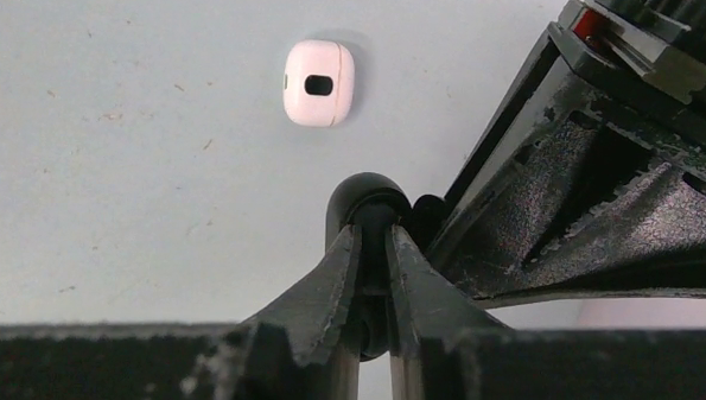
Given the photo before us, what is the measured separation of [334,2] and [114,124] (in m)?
0.152

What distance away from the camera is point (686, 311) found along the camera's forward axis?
501 mm

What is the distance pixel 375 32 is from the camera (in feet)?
1.135

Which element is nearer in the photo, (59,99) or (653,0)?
(653,0)

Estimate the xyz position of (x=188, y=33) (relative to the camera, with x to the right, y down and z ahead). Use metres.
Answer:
(-0.092, -0.093, 0.285)

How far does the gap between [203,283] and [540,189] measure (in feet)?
0.862

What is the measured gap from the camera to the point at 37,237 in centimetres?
27.8

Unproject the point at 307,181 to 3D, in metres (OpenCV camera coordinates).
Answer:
(-0.030, -0.013, 0.352)

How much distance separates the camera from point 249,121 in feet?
1.047

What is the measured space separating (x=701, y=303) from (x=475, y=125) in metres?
0.303

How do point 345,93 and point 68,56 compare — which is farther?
point 345,93

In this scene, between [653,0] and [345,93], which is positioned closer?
[653,0]

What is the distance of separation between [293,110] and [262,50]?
4.1 centimetres

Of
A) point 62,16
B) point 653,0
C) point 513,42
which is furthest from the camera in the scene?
point 513,42

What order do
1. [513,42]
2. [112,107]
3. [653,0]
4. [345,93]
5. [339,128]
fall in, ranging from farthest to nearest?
[513,42] → [339,128] → [345,93] → [112,107] → [653,0]

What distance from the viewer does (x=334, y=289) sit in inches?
3.79

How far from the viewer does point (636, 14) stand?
0.093 m

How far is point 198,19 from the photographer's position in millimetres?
286

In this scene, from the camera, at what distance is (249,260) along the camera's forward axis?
13.65 inches

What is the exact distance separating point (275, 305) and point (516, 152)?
0.060 metres

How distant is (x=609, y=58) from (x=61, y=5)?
0.257 meters

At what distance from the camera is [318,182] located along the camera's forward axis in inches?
14.03

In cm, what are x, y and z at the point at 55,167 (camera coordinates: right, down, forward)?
(-15.6, -1.7, 27.2)
